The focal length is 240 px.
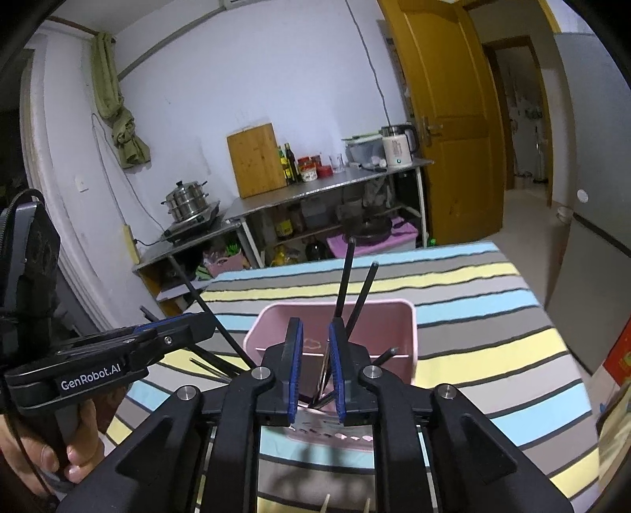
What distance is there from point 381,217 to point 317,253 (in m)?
0.50

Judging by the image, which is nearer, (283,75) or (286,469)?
(286,469)

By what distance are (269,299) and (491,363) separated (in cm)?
42.0

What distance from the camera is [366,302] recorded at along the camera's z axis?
0.691 ft

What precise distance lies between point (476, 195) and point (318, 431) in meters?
1.85

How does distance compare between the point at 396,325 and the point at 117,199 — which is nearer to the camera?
the point at 396,325

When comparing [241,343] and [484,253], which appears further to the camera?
[484,253]

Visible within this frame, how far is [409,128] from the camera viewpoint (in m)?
1.08

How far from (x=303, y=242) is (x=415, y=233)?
0.76 m

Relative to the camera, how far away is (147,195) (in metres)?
1.39

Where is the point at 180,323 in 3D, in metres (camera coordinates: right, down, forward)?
(-0.083, 0.036, 0.132)

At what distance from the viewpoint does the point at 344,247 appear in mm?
1432

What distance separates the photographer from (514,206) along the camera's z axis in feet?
6.29

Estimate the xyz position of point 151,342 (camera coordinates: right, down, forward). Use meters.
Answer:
(-0.086, 0.041, 0.103)

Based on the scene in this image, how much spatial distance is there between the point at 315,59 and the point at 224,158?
0.92 metres

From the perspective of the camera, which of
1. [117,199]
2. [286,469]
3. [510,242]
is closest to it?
[286,469]

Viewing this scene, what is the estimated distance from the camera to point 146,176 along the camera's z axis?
4.367 feet

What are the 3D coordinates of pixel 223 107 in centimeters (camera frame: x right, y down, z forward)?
(-58.4, -102.6, 125.6)

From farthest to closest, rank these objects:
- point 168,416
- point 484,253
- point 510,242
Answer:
point 510,242 → point 484,253 → point 168,416

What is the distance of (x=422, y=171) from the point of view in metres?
1.33

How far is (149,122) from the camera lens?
1.17 meters

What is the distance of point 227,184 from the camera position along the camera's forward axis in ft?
4.90

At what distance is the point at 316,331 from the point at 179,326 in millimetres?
144
